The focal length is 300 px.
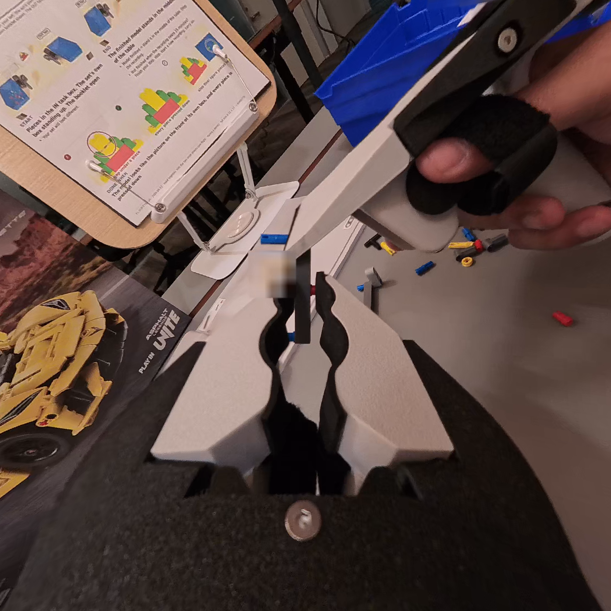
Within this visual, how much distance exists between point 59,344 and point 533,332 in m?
0.449

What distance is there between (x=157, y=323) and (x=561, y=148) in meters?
0.437

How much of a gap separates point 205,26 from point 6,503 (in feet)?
2.010

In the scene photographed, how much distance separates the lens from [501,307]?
0.203 metres

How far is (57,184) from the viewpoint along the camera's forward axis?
1.158 ft

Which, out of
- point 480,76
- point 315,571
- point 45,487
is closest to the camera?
point 315,571

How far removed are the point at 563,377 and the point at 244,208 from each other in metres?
0.569

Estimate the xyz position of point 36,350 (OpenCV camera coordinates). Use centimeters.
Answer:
(-29.2, 4.9, 32.4)

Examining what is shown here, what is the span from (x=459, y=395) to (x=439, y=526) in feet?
0.120

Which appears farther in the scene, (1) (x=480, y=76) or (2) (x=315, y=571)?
(1) (x=480, y=76)

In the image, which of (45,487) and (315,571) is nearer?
(315,571)

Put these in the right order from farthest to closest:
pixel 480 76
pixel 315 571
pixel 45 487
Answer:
1. pixel 45 487
2. pixel 480 76
3. pixel 315 571

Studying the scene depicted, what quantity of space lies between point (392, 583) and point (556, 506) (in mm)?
149

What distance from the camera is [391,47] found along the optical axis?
18.24 inches

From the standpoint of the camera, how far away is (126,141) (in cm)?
37.6

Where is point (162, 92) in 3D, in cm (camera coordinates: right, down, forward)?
(-18.4, -27.2, 39.1)

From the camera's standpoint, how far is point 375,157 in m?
0.109

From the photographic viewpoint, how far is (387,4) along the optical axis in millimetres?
4137

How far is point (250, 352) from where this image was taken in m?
0.090

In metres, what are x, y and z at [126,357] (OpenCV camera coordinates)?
(-0.233, 0.068, 0.386)

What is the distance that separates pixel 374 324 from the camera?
0.103m

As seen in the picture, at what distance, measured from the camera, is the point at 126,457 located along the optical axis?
62 mm
